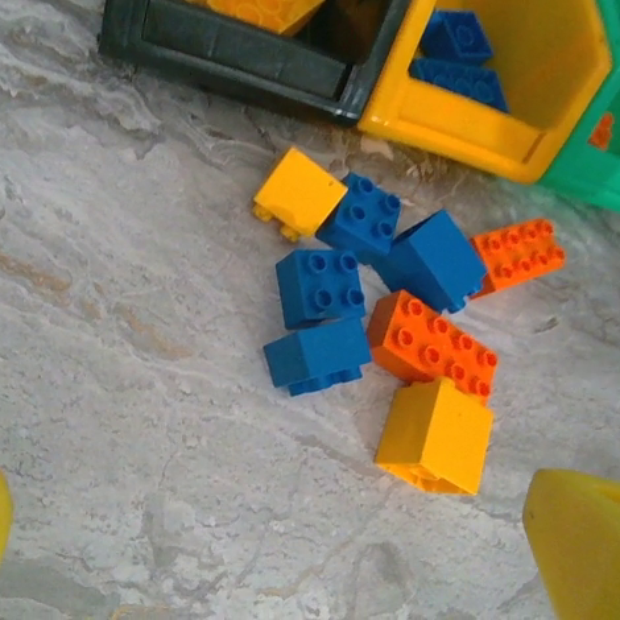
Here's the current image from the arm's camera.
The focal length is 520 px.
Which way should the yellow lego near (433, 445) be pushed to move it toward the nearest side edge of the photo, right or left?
right
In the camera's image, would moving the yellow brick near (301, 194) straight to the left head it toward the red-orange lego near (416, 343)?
no
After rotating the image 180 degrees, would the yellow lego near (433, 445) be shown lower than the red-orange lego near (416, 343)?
no
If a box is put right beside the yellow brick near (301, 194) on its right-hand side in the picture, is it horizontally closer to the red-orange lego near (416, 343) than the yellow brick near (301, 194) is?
yes
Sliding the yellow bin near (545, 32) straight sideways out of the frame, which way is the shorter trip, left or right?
right
